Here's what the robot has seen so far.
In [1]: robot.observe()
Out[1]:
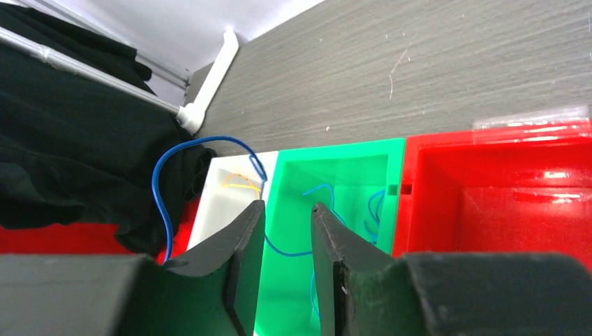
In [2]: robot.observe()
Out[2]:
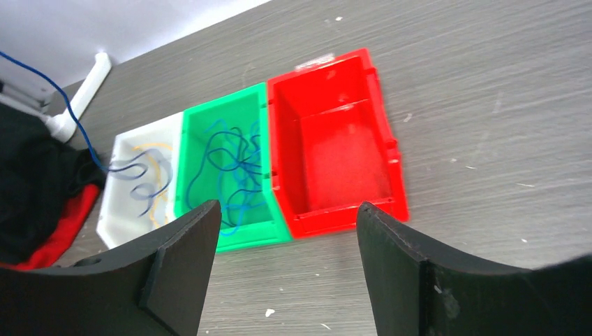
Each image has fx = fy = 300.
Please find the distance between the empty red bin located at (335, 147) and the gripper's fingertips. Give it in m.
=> It measures 0.239 m.
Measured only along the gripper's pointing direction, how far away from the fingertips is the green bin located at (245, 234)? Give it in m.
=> About 0.079 m.
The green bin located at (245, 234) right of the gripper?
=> No
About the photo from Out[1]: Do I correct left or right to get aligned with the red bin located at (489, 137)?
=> Confirmed: right.
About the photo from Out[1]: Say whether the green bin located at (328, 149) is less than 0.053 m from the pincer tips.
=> No
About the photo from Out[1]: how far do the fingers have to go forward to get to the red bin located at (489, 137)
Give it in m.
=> Roughly 0.032 m.
